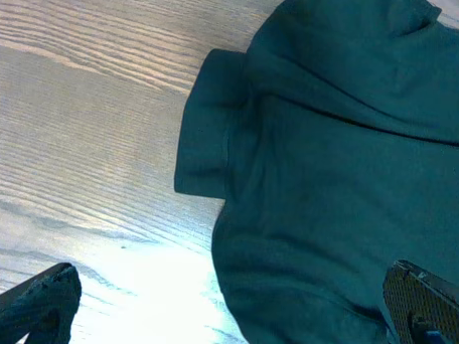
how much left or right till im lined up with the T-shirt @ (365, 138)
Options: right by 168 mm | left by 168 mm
right by 168 mm
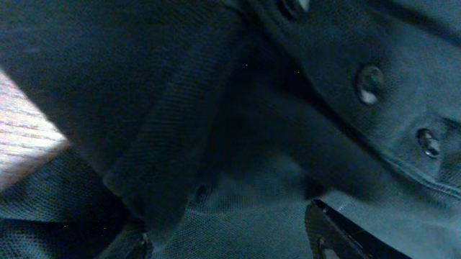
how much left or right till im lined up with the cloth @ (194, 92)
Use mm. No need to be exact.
Left by 12 mm.
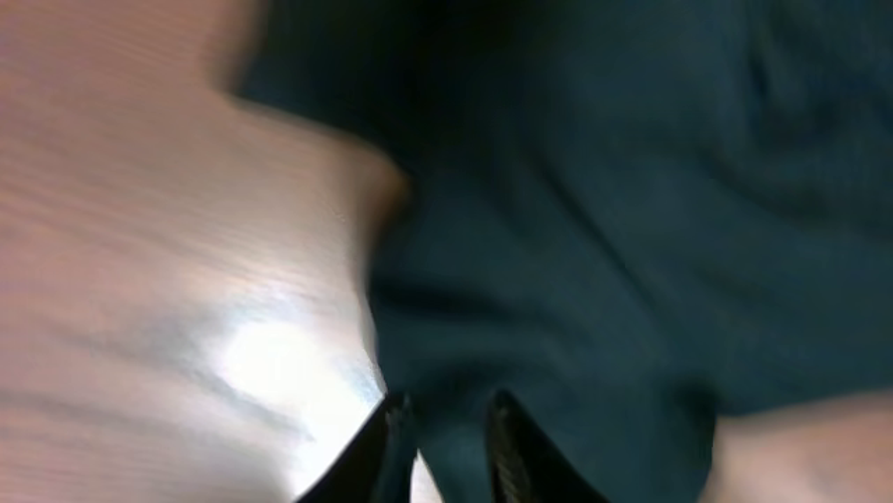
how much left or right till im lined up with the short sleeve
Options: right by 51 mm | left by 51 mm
left by 51 mm
